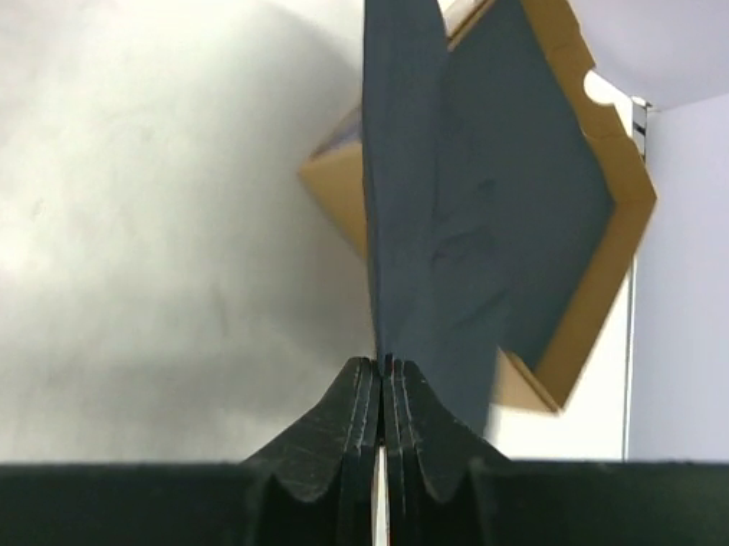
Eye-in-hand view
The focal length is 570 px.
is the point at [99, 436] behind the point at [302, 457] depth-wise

Yes.

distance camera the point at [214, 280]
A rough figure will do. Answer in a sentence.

I'd estimate 11 inches.

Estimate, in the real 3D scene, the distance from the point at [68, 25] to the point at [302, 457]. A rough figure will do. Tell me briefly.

9 inches or so.

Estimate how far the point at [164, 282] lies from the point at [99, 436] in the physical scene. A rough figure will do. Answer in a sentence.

My estimate is 3 inches.

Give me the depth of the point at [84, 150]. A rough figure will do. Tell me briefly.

10 inches from the camera.

